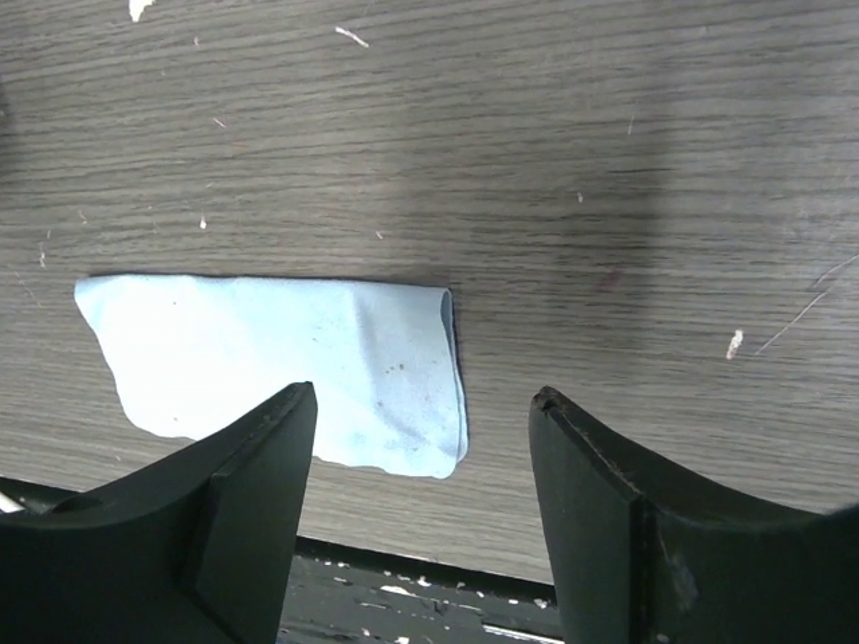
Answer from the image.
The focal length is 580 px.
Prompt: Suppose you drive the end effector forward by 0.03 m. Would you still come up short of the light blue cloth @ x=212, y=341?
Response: yes

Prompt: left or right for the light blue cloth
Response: Left.

